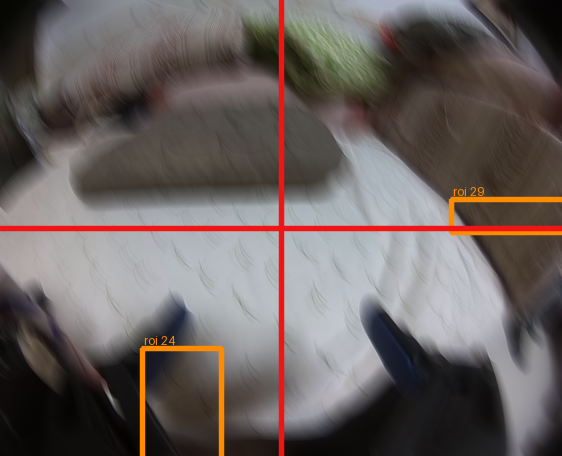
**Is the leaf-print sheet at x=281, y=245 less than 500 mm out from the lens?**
yes

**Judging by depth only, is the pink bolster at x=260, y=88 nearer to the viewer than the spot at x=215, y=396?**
no

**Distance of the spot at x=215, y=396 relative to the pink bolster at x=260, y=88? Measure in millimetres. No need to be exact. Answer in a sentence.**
The Euclidean distance from the pink bolster at x=260, y=88 to the spot at x=215, y=396 measures 771 mm.

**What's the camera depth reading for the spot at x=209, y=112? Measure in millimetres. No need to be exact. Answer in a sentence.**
Looking through the camera, the spot at x=209, y=112 is about 379 mm away.

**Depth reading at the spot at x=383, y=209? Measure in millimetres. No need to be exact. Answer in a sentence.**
The camera is separated from the spot at x=383, y=209 by 348 mm.

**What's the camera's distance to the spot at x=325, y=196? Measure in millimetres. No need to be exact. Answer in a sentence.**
From where the picture was taken, the spot at x=325, y=196 is about 375 mm away.

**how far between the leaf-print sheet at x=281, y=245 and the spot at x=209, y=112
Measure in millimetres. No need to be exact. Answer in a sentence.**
The spot at x=209, y=112 lies at a distance from the leaf-print sheet at x=281, y=245 of about 327 mm.

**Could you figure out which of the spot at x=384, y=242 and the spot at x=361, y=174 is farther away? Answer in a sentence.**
Between the spot at x=384, y=242 and the spot at x=361, y=174, the one lying at greater depth is the spot at x=361, y=174.

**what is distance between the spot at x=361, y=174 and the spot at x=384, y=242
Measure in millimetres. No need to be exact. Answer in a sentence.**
The direct distance between the spot at x=361, y=174 and the spot at x=384, y=242 works out to 210 mm.

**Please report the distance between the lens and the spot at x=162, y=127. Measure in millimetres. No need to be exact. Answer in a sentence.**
The camera depth at the spot at x=162, y=127 is 319 mm.

